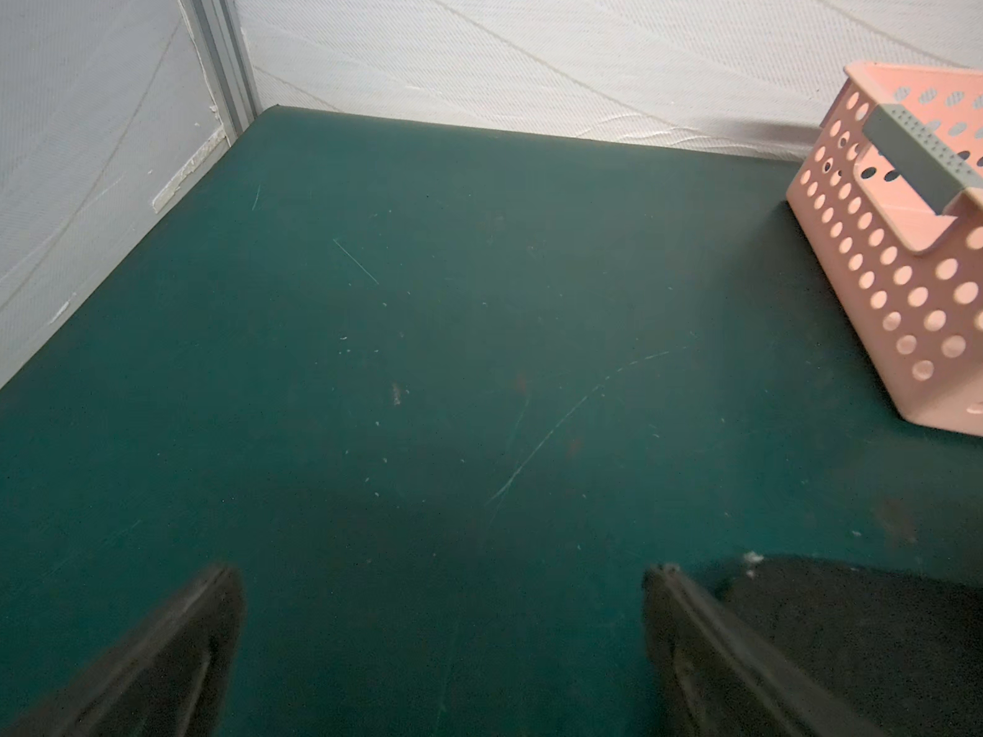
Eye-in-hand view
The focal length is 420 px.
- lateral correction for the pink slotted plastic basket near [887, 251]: Right
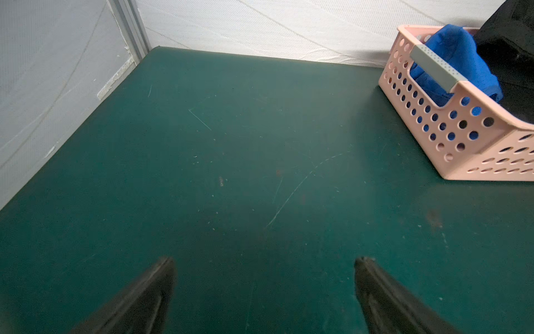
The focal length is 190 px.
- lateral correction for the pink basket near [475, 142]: Right
